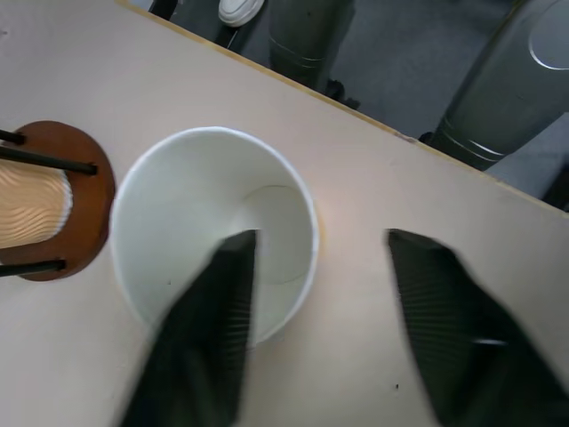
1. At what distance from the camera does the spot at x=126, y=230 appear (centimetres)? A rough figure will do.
Somewhere near 13 centimetres.
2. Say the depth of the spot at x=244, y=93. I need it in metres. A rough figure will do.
Maybe 0.21 metres.
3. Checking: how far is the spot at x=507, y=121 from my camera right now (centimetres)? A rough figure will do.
Close to 35 centimetres.
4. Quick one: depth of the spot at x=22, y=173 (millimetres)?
Around 195 millimetres.
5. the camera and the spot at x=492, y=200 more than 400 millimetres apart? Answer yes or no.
no
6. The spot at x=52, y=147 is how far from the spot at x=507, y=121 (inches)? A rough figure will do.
The distance is about 16 inches.
